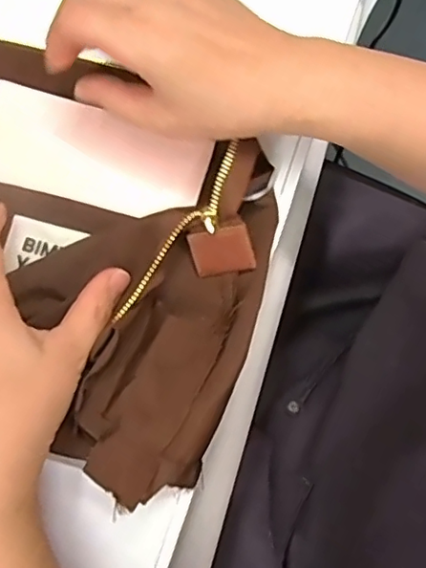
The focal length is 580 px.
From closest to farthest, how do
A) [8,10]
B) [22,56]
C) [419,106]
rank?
[419,106] < [22,56] < [8,10]

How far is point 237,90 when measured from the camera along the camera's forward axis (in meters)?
0.275

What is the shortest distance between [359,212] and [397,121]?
255mm

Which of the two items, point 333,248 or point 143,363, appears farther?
point 333,248

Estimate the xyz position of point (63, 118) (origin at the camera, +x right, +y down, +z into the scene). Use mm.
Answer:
(-94, -104, 351)

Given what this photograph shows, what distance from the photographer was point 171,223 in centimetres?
34.2

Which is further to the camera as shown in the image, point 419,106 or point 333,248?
point 333,248

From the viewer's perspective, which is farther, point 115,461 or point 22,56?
point 22,56

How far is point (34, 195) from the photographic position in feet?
1.145

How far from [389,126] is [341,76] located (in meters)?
0.036

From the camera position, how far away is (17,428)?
0.264m

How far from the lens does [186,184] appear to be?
346 millimetres

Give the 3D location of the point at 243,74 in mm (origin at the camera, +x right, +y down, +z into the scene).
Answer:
(15, -103, 272)

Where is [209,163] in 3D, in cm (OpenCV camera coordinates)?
(-0.2, -7.3, 34.5)

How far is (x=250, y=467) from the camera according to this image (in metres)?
0.487

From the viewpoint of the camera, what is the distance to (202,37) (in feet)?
0.874

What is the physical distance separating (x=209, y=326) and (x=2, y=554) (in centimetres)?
13.3

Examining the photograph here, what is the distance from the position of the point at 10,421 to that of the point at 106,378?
59mm

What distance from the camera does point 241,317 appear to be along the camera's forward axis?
0.320 meters

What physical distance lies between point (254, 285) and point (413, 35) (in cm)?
185.6

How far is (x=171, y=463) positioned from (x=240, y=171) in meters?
0.150

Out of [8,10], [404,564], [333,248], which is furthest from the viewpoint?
[333,248]

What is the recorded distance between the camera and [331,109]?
0.282m
